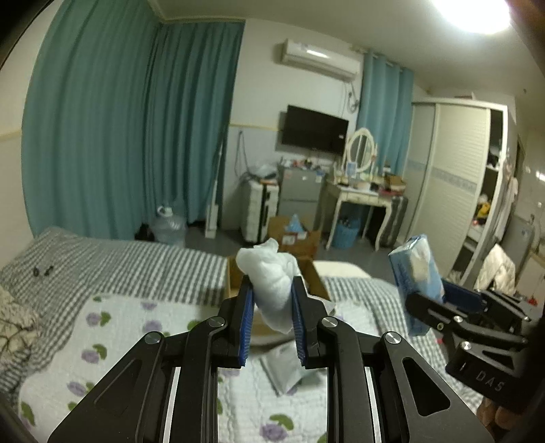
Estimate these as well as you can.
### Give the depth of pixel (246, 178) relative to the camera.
Around 205cm

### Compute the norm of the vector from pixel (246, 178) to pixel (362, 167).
Around 138cm

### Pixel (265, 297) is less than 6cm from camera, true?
No

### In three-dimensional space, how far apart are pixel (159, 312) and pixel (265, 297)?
Around 44cm

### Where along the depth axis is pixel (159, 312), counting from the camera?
Around 42cm

